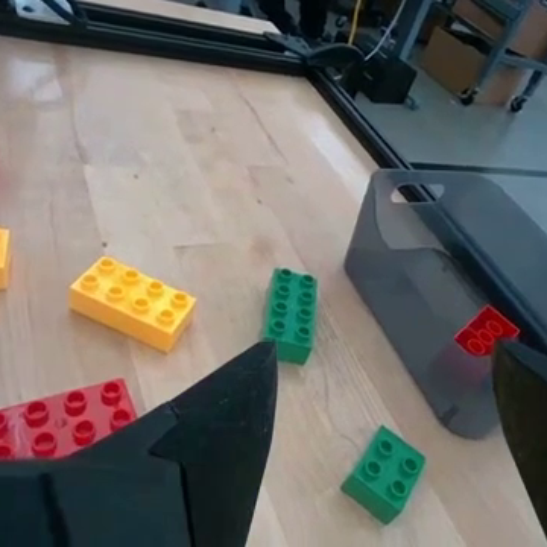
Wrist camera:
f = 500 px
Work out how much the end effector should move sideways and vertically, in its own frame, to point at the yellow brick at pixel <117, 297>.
In the gripper's own frame, pointing the fingers straight at the yellow brick at pixel <117, 297> calls for a shift of 13.4 cm to the left and 5.3 cm down.
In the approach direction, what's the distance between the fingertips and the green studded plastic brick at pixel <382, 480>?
10.8 cm along the approach axis.
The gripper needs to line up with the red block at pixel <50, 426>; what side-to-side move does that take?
Looks like 13.9 cm to the left.
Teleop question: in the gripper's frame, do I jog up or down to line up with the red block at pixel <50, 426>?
For pointing at the red block at pixel <50, 426>, the required vertical shift in gripper coordinates is down.
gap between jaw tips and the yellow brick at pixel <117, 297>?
roughly 21.5 cm
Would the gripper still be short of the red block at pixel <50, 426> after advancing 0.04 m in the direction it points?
Yes
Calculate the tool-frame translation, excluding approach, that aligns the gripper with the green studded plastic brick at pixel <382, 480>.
It's 1.3 cm to the right and 13.5 cm down.
